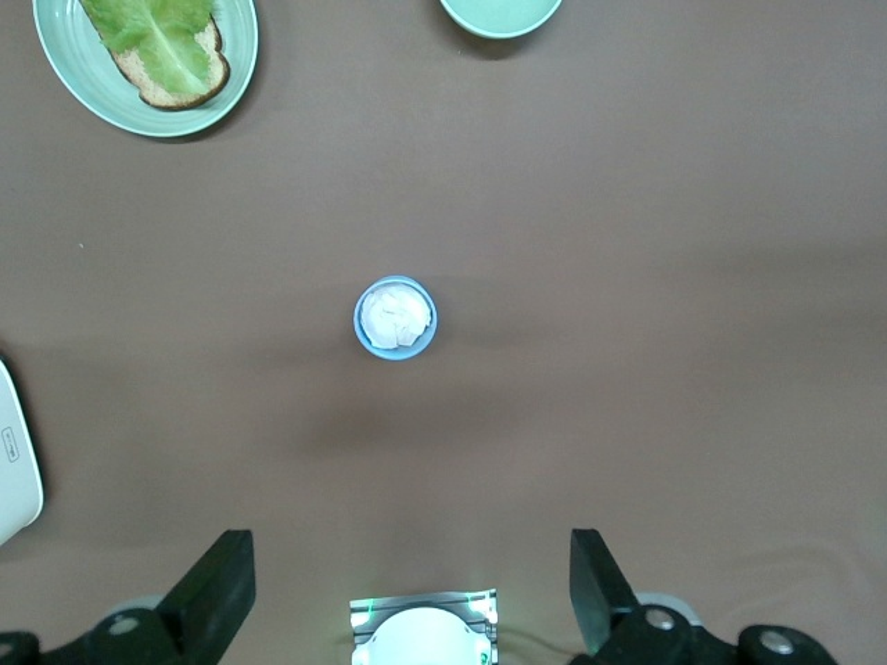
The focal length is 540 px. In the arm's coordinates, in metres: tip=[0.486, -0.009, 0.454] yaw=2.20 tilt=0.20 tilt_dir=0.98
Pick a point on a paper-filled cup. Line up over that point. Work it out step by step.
Paper-filled cup: at (398, 316)
Where the gripper would land: (409, 295)
Error right in the picture ≈ -0.012 m
Error up in the picture ≈ -0.022 m
Picture right, in the arm's axes = (cos(yaw), sin(yaw)) = (cos(2.20), sin(2.20)) = (-0.589, 0.808)
Picture up, in the arm's axes = (-sin(yaw), cos(yaw)) = (-0.808, -0.589)
Move = error right × picture right + error up × picture up = -0.012 × (-0.589, 0.808) + (-0.022) × (-0.808, -0.589) = (0.025, 0.003) m
New position = tip + move = (0.486, -0.009) + (0.025, 0.003) = (0.511, -0.006) m
Length of the move = √(0.025² + 0.003²) = 0.025 m
Lined up already (within 0.02 m)? 0.025 ≥ 0.02, so no
